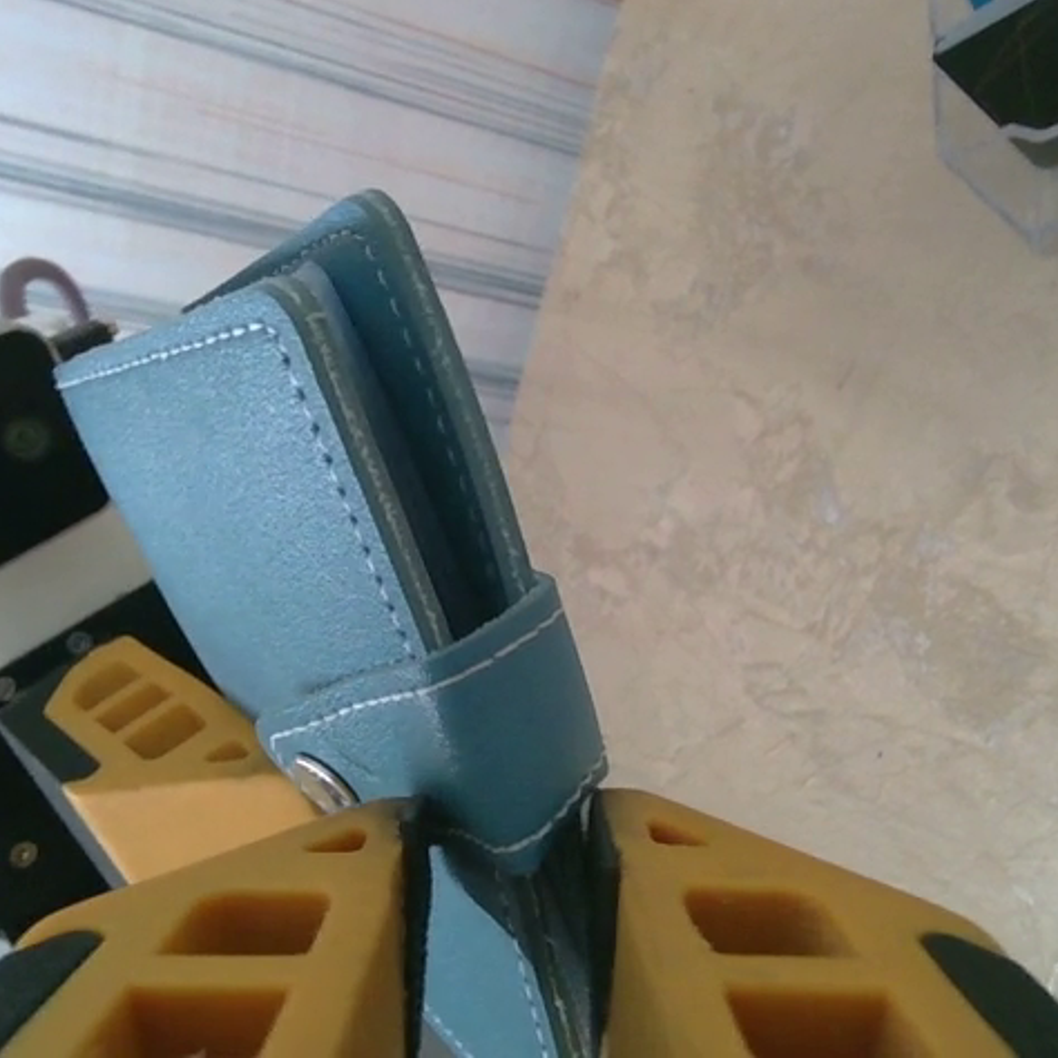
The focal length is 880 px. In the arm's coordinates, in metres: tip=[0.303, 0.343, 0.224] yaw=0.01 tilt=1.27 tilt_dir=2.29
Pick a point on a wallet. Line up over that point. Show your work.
Wallet: at (289, 443)
Spot straight below the gripper: right of the image
Error right in the image ≈ 0.018 m, after correcting for the viewing angle (in raw pixels, the point is left of the landing spot)
Error up in the image ≈ 0.033 m
Image right, in the arm's axes = (cos(yaw), sin(yaw)) = (cos(0.01), sin(0.01)) = (1.000, 0.010)
Image up, in the arm's axes = (-sin(yaw), cos(yaw)) = (-0.010, 1.000)
Move = error right × image right + error up × image up = 0.018 × (1.000, 0.010) + 0.033 × (-0.010, 1.000) = (0.018, 0.033) m
New position = tip + move = (0.303, 0.343) + (0.018, 0.033) = (0.321, 0.376) m
Length of the move = √(0.018² + 0.033²) = 0.038 m
Lined up already (within 0.02 m)? 0.038 ≥ 0.02, so no
